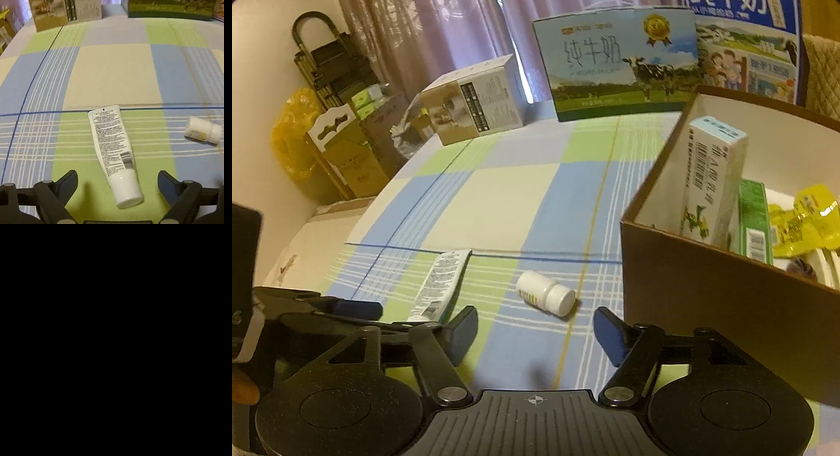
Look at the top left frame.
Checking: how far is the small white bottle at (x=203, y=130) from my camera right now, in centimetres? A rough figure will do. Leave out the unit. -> 20
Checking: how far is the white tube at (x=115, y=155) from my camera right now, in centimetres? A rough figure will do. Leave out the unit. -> 19
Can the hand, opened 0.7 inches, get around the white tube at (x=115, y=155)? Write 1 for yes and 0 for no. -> 0
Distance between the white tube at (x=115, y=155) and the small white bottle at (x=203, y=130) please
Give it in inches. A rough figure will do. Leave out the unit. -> 4
